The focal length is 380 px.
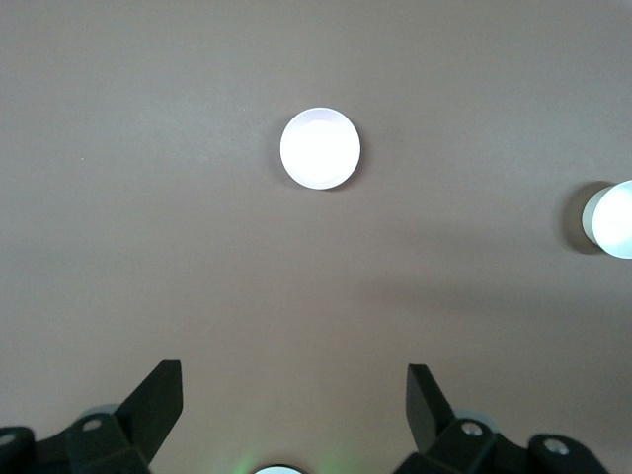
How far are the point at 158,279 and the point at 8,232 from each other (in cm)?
27.5

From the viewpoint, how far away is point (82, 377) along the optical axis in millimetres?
700

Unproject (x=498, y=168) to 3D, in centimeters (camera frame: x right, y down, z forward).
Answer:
(28.4, -11.6, 60.4)

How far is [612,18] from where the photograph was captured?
56.1cm

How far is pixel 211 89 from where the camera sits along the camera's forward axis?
60.6cm

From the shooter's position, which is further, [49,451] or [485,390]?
[485,390]

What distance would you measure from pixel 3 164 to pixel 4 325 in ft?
0.95

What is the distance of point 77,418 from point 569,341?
89.6cm

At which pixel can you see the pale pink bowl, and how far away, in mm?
(320, 148), 610 mm

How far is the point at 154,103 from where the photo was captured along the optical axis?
2.012ft

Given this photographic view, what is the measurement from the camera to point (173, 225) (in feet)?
2.12

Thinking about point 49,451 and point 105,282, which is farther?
point 105,282

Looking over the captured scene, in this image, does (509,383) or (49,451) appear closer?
(49,451)

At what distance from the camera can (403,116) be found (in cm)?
59.9

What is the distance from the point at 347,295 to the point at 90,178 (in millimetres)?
475

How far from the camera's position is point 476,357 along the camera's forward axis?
0.65 m

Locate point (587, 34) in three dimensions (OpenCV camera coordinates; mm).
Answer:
(399, -308, 566)

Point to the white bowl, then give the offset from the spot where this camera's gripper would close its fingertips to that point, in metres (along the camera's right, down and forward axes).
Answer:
(614, 220), offset (0.468, -0.094, 0.423)

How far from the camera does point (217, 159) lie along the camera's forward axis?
62.4 cm
